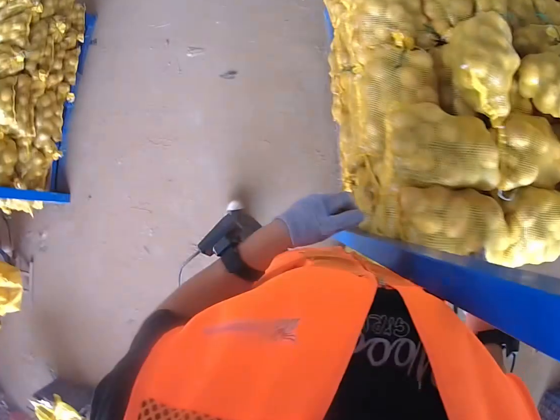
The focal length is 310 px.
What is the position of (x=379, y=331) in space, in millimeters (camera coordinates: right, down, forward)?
(87, 109, 247)

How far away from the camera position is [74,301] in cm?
146.4

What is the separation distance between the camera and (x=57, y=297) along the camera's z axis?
1.46 meters

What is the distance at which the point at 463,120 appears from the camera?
56.1 centimetres

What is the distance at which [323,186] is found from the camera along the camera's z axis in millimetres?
1476

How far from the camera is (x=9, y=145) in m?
0.96

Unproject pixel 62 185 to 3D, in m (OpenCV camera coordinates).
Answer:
(-1.235, -0.117, 1.427)

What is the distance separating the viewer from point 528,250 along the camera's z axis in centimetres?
55.2

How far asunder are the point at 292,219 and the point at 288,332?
8.42 inches

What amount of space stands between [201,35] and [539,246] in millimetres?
1701

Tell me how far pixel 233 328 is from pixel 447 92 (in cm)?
78.9

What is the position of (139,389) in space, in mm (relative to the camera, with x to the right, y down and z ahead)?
(-104, 136, 184)

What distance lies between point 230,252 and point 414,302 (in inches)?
10.15

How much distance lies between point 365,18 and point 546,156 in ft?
2.04

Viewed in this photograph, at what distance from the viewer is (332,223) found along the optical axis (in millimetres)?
427

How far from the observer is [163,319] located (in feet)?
1.26

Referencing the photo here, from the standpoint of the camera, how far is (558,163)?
0.57 metres
